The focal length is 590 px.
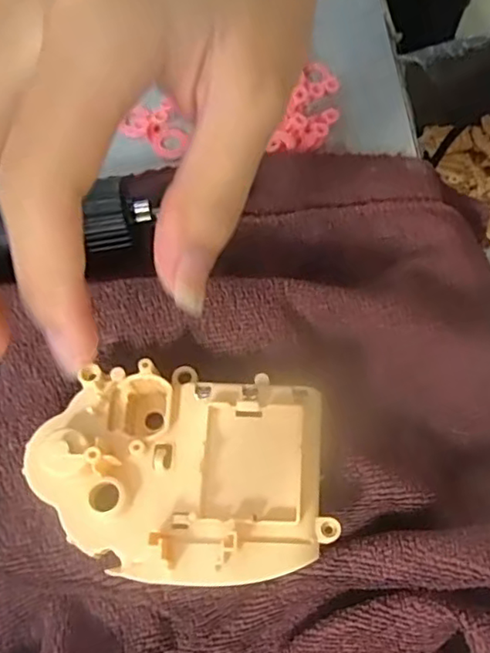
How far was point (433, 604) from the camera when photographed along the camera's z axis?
0.588ft

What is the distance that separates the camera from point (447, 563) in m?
0.175

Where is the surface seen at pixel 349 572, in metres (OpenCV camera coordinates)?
(0.037, 0.086, 0.193)

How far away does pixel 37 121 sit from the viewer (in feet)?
0.453

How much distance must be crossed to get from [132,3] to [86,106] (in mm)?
23

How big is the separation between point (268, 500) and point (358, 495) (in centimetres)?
3.6

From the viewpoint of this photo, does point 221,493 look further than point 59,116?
Yes

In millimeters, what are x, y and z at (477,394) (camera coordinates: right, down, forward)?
(97, 29, 237)

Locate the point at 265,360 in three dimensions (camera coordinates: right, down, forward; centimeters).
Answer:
(0.8, 1.4, 22.1)

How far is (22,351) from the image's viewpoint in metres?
0.224

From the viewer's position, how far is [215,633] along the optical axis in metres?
0.204

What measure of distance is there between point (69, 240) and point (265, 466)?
3.59 inches

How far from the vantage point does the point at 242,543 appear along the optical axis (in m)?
0.176

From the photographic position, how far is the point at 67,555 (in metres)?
0.195

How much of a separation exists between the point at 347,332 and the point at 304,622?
0.366ft

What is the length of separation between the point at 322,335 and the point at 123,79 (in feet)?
0.382

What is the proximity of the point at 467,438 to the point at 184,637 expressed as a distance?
0.449ft

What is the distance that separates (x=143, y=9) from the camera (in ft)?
0.460

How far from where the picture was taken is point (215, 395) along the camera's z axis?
198mm
